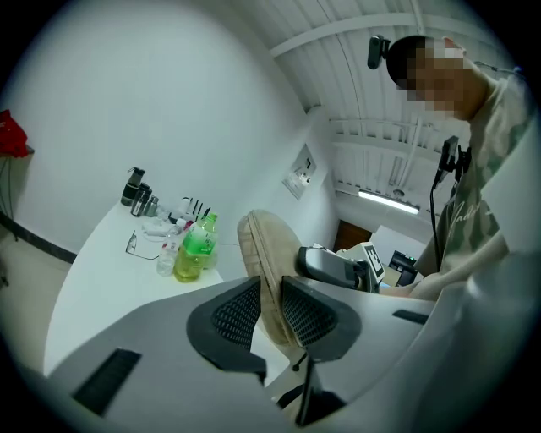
[INFO] distance between the surface at x=330, y=242 and the surface at x=366, y=257: 15.9ft
[INFO] the surface at x=384, y=175 z distance from camera: 6.2ft
[INFO] dist the surface at x=302, y=147 to the surface at x=318, y=187: 2.5ft
[INFO] distance camera to the surface at x=302, y=147: 4.6ft
[INFO] the surface at x=318, y=187 depth estimate: 6.4ft
